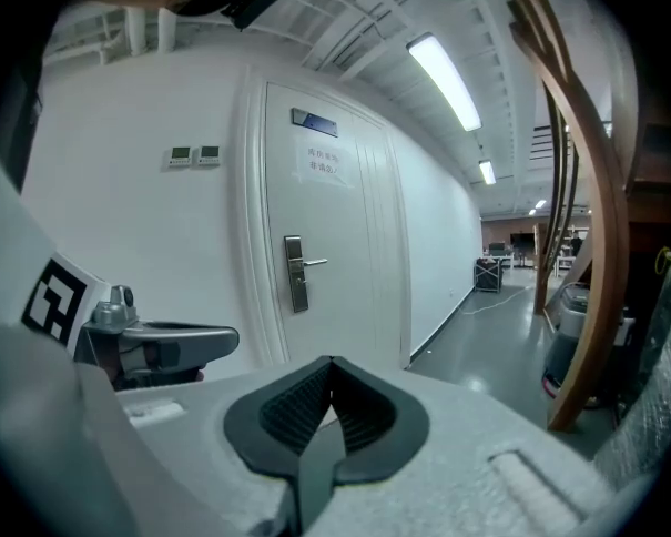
Prompt: Estimate the distance from the camera to the lock plate at (297, 274).
Response: 68.9 centimetres.

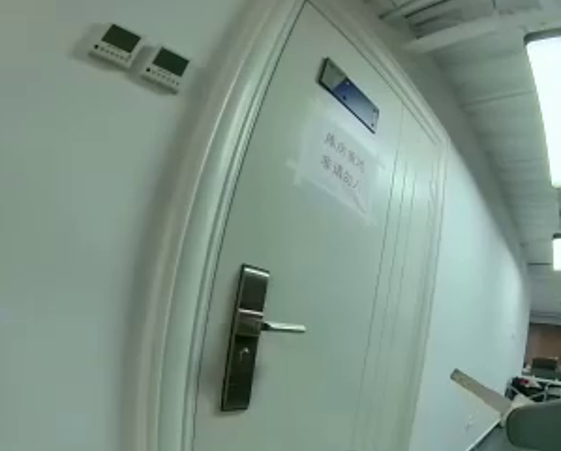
Prompt: Estimate the distance from the camera to the spot at (511, 301).
Response: 223.9 centimetres.

